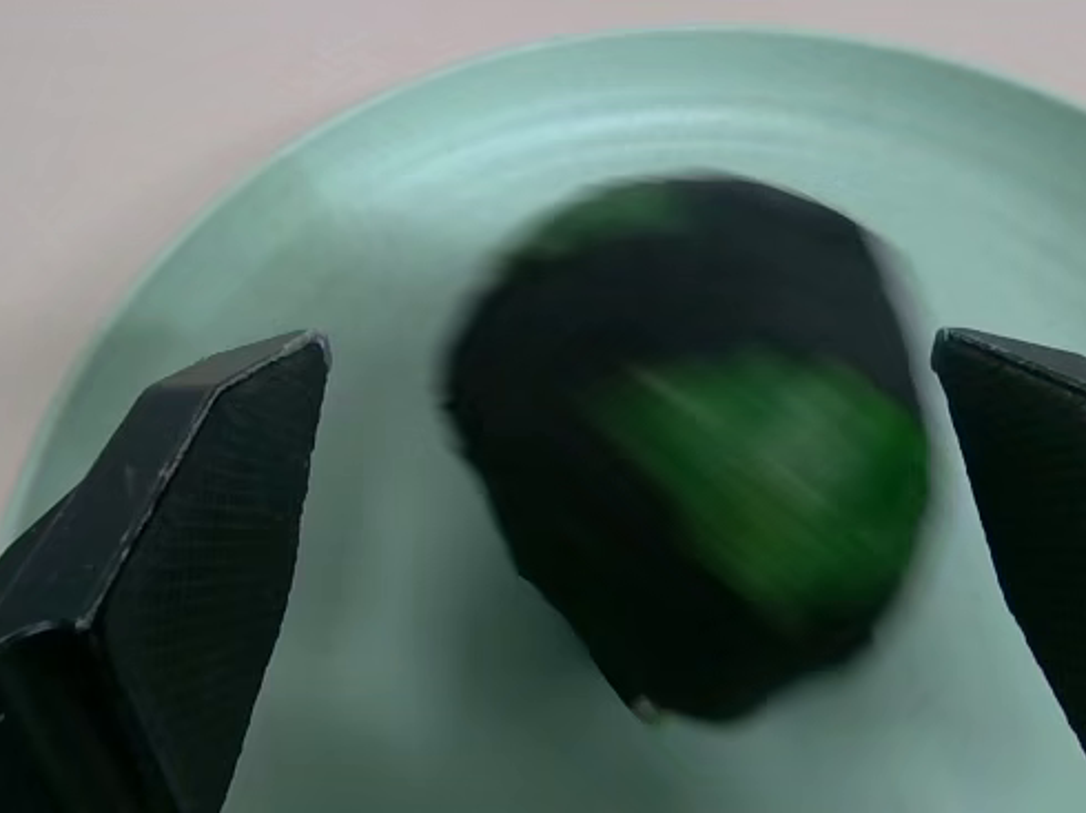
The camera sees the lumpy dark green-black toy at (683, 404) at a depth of 8 centimetres.
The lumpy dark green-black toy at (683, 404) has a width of 5 centimetres.
